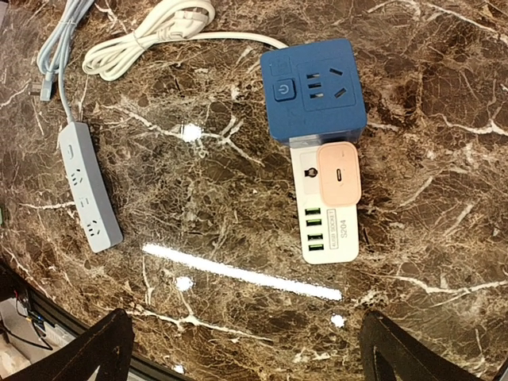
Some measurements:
Query: If a photographer sorted just the white power strip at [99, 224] and the blue cube socket into near and far layers, would the blue cube socket go in the background or the foreground?
Result: the foreground
Query: A graduated filter darkens the photo progressively toward its top edge. Which of the white power strip or the blue cube socket gets darkened more?
Result: the blue cube socket
Query: Would denying that the blue cube socket is to the right of the white power strip be a mistake?
Result: yes
Query: If the image were cropped to keep only x >= width / 2, would the white power strip be cut out?
Result: yes
Query: Does `assert z(the blue cube socket) <= z(the white power strip)` pass, with z the distance along the camera's optical axis?
Result: yes
